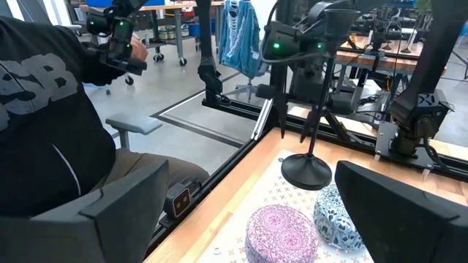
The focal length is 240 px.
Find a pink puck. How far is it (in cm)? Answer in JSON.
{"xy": [281, 240], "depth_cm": 19.3}
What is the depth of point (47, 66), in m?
0.543
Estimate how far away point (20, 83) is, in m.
0.491
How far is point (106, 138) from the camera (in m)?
0.772
